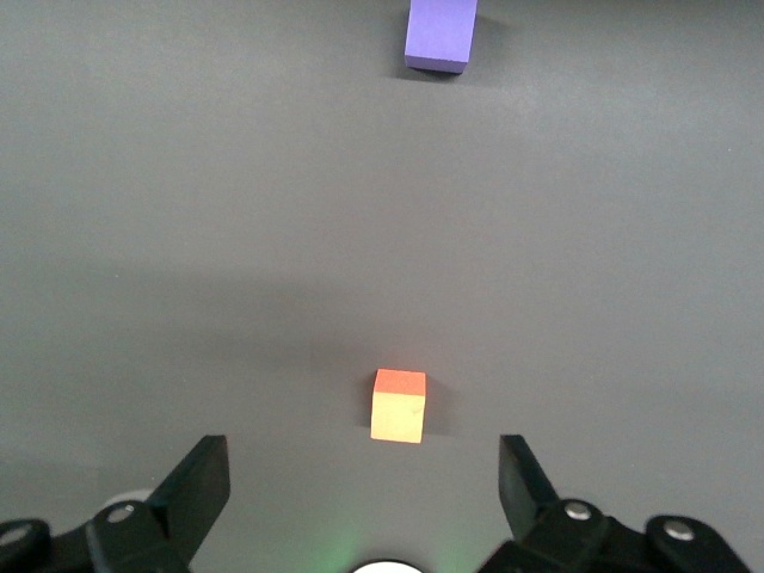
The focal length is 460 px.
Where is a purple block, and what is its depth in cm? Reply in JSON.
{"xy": [442, 34], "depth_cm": 42.8}
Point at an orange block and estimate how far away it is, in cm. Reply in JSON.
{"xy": [399, 406], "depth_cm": 52.9}
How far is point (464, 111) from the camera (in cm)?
49.9
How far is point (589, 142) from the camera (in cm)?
49.7
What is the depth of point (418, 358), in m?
0.577
